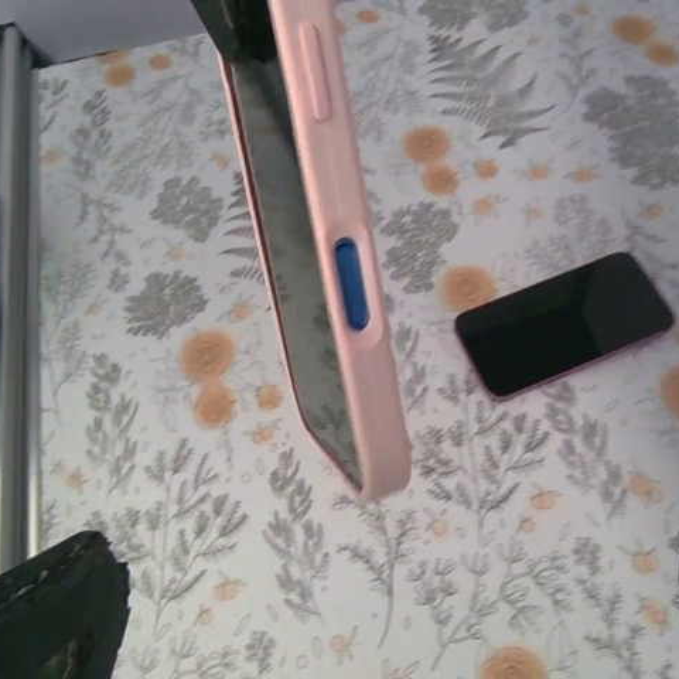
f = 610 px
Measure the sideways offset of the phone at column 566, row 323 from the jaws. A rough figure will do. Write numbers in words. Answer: Four inches to the right
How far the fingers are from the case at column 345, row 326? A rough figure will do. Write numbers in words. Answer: Two inches
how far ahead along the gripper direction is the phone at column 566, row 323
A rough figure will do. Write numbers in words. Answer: Thirteen inches
